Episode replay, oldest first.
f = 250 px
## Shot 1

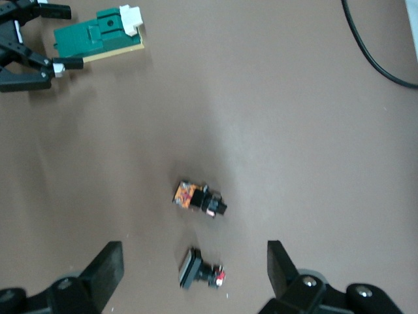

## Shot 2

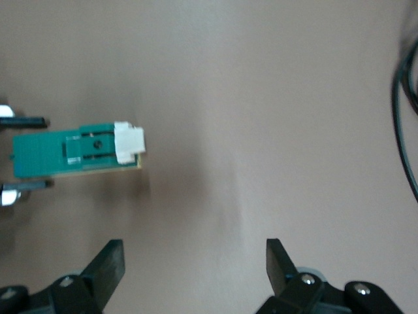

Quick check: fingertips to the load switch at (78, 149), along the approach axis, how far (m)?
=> 0.094 metres ahead.
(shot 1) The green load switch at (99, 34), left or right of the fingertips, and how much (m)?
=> Just about 0.147 metres to the left.
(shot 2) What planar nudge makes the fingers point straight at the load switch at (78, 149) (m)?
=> Shift it 0.119 metres to the left and 0.058 metres up.
